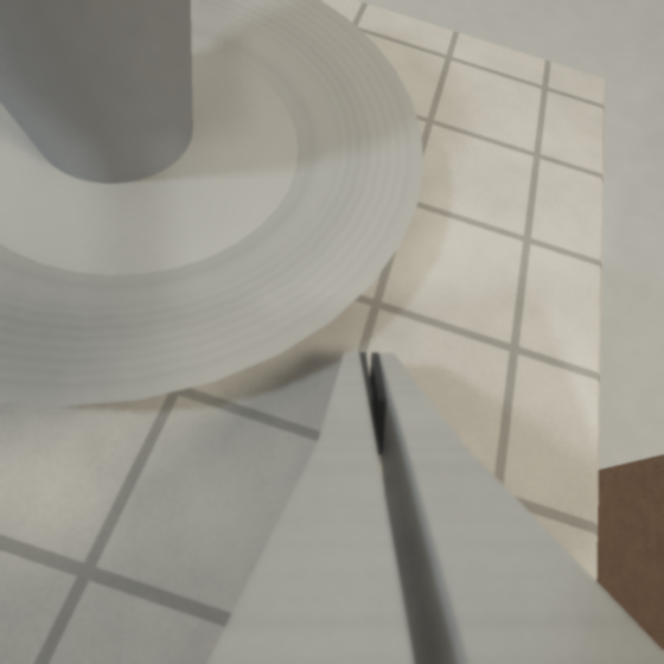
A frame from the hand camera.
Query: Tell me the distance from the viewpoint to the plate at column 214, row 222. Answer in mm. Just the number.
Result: 134
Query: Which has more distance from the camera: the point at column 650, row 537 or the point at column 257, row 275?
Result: point at column 650, row 537
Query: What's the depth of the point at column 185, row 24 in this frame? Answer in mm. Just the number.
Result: 112
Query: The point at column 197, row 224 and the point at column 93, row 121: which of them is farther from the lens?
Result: point at column 197, row 224
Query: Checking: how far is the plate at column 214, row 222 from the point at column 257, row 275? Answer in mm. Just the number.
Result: 27
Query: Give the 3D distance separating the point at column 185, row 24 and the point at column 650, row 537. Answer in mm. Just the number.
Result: 659
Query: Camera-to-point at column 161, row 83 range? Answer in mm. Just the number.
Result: 114
